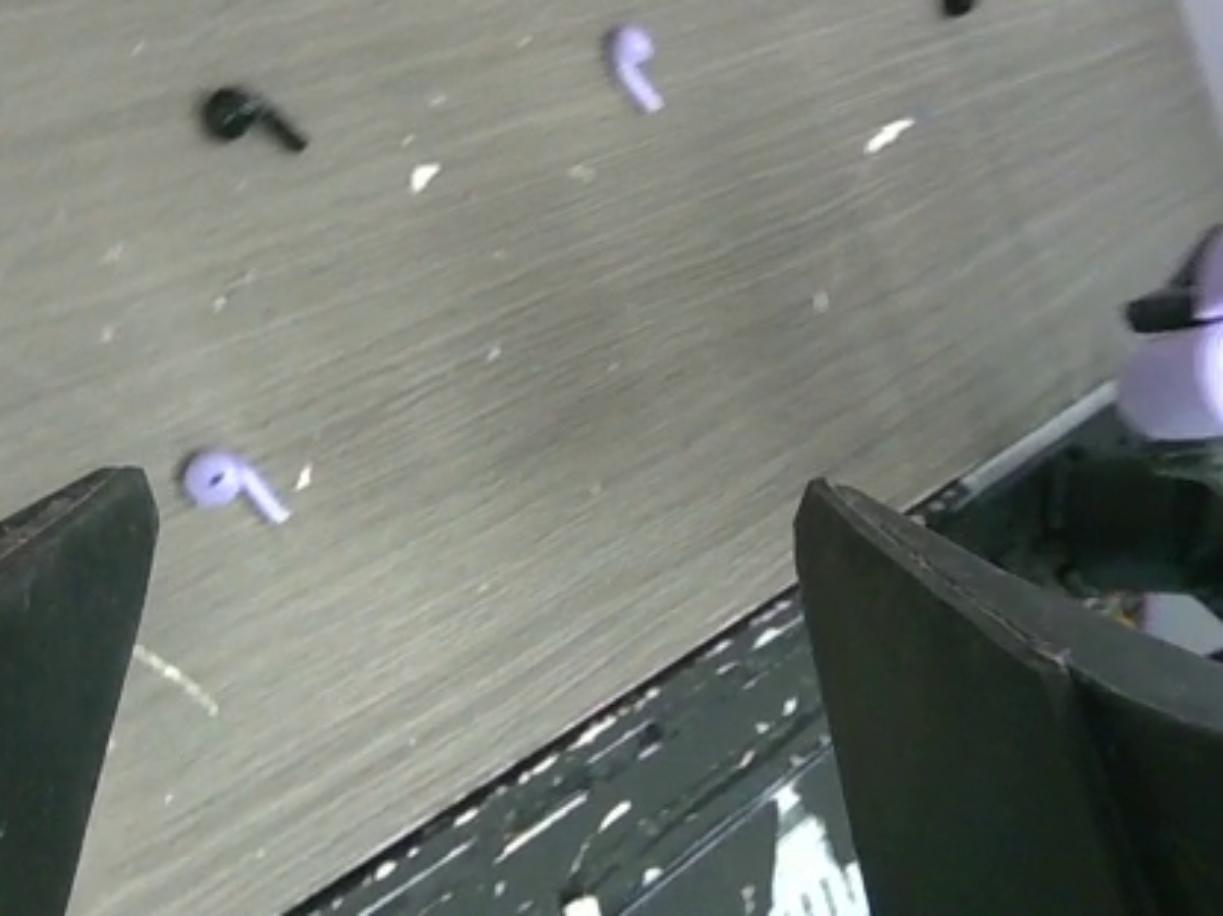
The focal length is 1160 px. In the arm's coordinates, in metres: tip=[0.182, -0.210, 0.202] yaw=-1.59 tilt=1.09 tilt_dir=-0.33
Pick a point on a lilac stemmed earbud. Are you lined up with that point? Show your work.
Lilac stemmed earbud: pixel (222, 478)
Where the gripper would land, going straight down: (107, 497)
Offset right in the image ≈ 0.031 m
Offset up in the image ≈ 0.006 m
Image right, in the arm's axes = (cos(yaw), sin(yaw)) = (cos(-1.59), sin(-1.59)) = (-0.019, -1.000)
Image up, in the arm's axes = (-sin(yaw), cos(yaw)) = (1.000, -0.019)
Move = offset right · image right + offset up · image up = 0.031 · (-0.019, -1.000) + 0.006 · (1.000, -0.019) = (0.005, -0.031) m
Target = tip + move = (0.182, -0.210) + (0.005, -0.031) = (0.187, -0.241) m
Length of the move = √(0.005² + (-0.031)²) = 0.031 m
Lined up (within 0.02 m)? 0.031 ≥ 0.02, so no
